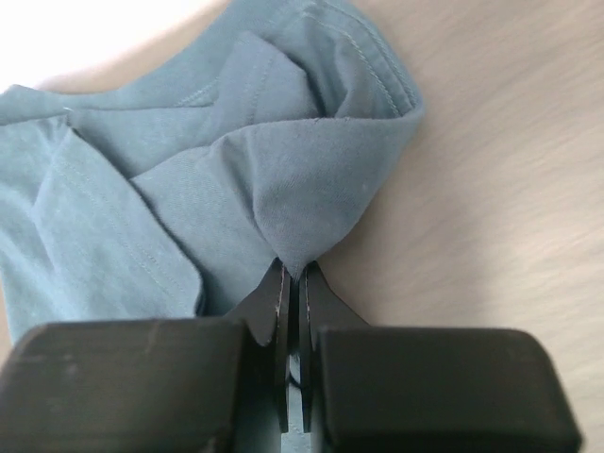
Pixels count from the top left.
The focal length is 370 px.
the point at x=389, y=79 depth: 0.131m
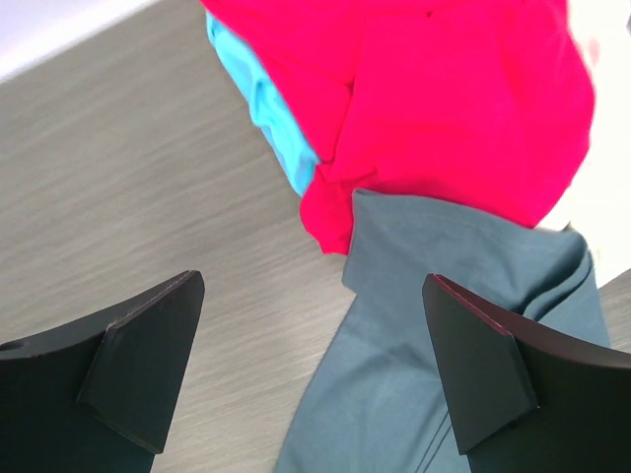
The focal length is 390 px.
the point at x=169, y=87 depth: 0.401m
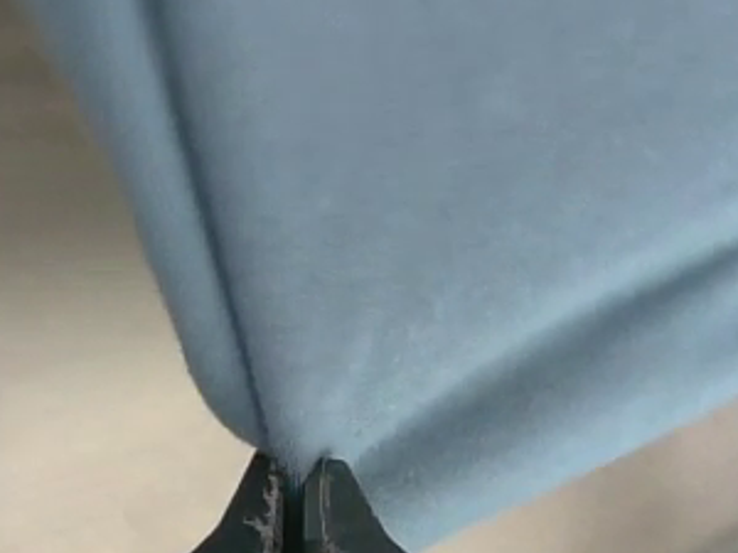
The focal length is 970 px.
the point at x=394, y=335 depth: 0.159m
